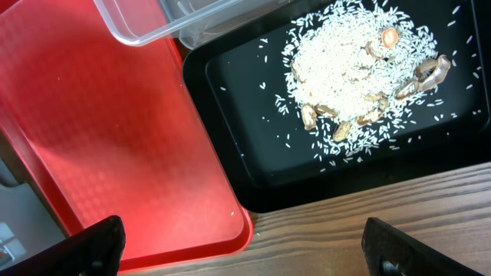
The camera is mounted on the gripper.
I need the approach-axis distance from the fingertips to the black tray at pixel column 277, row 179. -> 7.1 in.
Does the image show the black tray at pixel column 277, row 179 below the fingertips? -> No.
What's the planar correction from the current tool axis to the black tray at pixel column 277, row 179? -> Right 1.6 in; down 3.9 in.
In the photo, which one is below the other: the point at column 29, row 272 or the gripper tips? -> The point at column 29, row 272.
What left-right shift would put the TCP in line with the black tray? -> Right 1.6 in.
